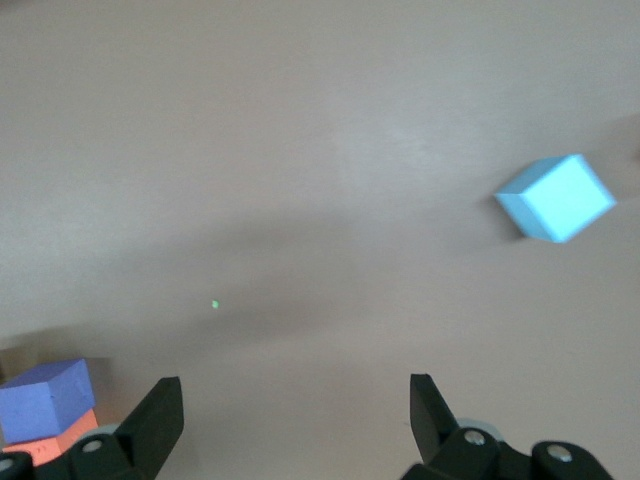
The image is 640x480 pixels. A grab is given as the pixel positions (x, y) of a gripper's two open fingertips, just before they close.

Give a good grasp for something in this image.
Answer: [[505, 179], [548, 248]]

